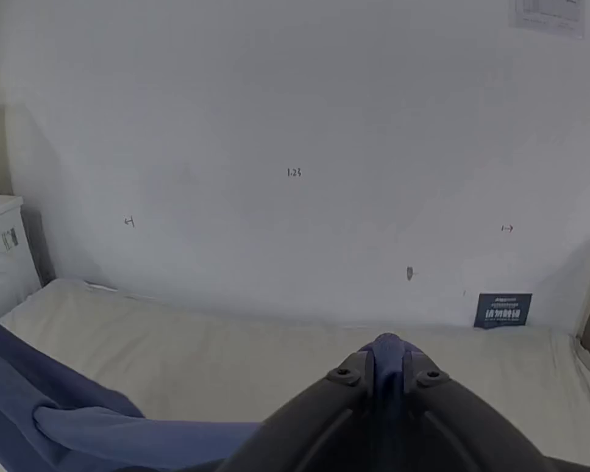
Seen from the camera, the spot at pixel (274, 72) lies at a depth of 84cm.
The z-distance from the camera to the spot at pixel (350, 298) is 103cm.
The spot at pixel (544, 448) and the spot at pixel (174, 42) differ in depth, and the closer of them is the spot at pixel (544, 448).
The spot at pixel (589, 160) appears at a camera distance of 69cm.
